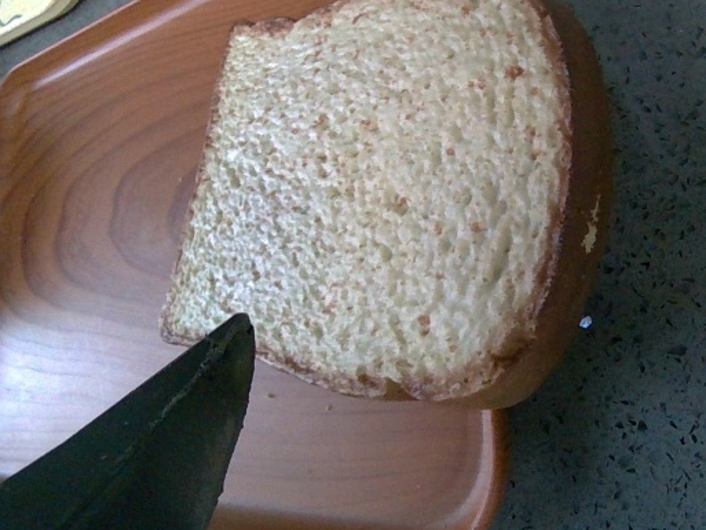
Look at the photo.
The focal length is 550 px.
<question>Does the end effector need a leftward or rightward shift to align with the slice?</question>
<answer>left</answer>
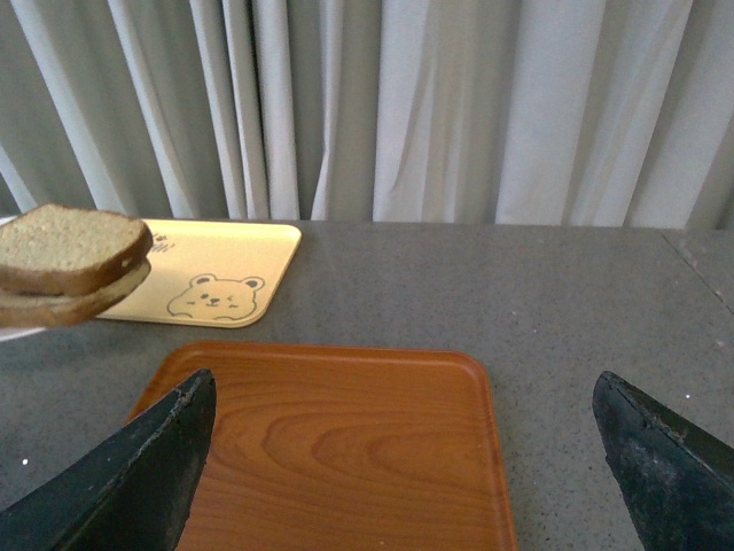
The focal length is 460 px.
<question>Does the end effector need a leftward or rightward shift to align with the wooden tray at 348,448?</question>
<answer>left</answer>
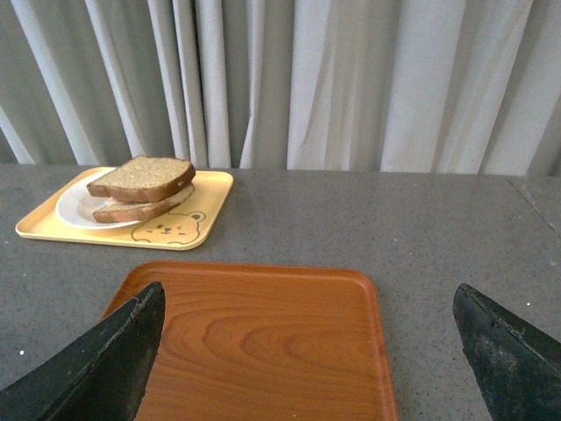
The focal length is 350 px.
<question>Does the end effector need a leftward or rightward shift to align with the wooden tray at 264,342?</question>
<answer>left</answer>
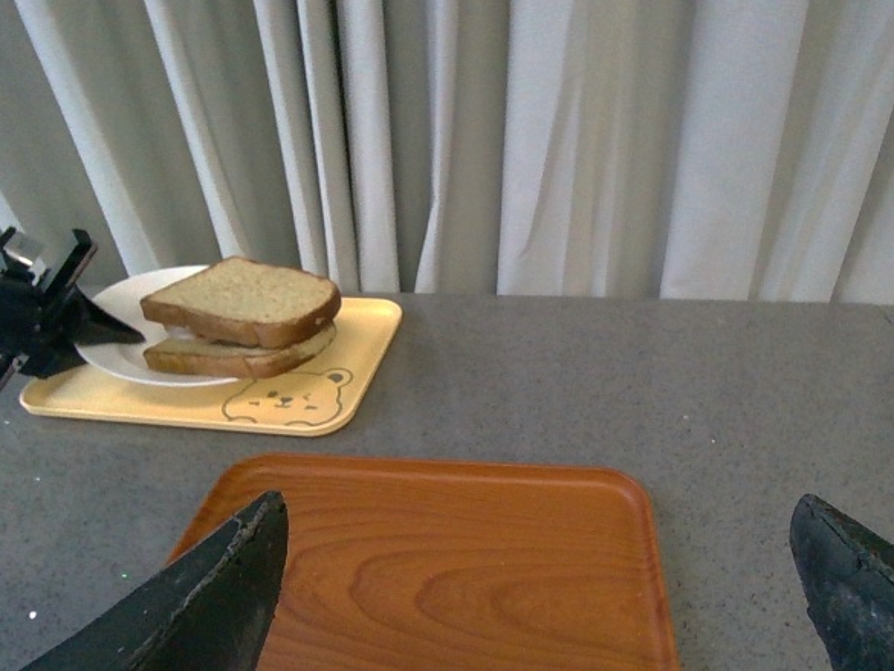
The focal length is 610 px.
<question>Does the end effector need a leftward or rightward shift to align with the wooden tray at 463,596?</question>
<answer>left</answer>
